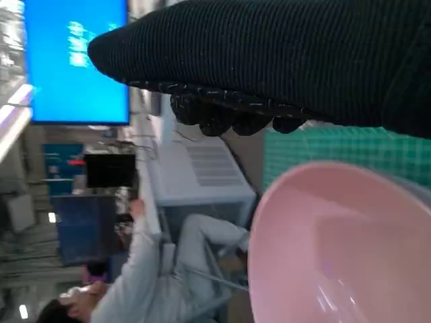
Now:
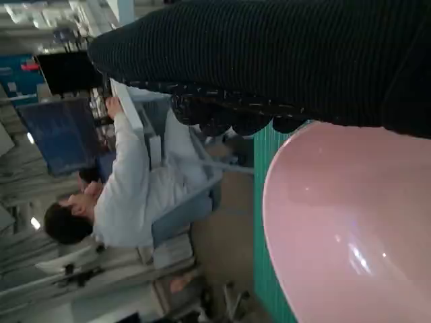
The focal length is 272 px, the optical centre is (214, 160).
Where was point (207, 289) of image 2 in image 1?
out of view
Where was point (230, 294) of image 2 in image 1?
out of view
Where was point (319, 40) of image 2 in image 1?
on the gripper
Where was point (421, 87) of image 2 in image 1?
on the gripper
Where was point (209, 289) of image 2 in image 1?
out of view
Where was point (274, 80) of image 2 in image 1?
on the gripper
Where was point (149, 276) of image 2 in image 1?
out of view
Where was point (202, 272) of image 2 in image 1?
out of view
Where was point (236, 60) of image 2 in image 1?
on the gripper
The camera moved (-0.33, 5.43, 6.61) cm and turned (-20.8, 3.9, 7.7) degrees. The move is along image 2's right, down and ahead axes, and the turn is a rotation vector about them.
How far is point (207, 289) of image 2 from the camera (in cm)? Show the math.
Same point in image 1: out of view, so can't triangulate
Estimated depth: about 304.8 cm
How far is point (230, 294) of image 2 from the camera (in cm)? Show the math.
Same point in image 1: out of view, so can't triangulate
Estimated depth: about 235.5 cm
